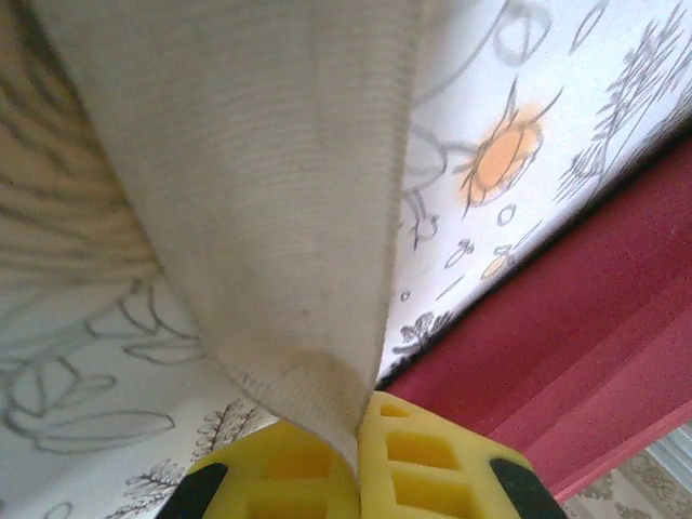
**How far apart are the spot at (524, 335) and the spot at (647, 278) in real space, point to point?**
1.3 inches

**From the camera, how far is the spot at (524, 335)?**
4.6 inches

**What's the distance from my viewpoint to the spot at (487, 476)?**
2.3 inches

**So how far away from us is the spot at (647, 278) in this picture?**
4.3 inches

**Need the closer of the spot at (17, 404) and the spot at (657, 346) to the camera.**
the spot at (17, 404)

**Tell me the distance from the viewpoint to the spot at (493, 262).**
4.2 inches

